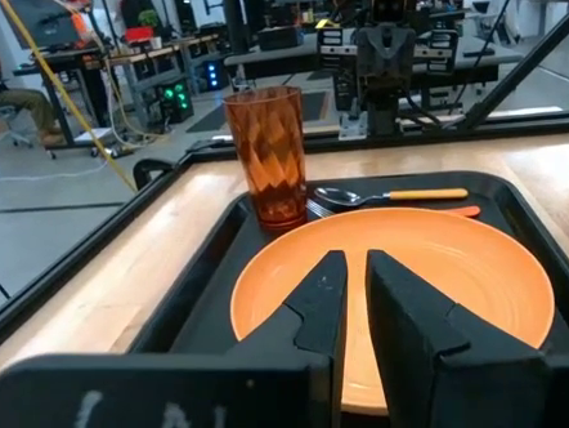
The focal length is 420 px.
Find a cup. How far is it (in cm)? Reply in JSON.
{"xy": [264, 115], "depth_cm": 44.2}
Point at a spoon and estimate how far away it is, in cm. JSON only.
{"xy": [339, 197], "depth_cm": 54.0}
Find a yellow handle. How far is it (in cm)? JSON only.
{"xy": [437, 192], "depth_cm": 52.2}
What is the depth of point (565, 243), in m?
0.410
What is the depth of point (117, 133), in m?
4.488
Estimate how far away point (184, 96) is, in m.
4.898
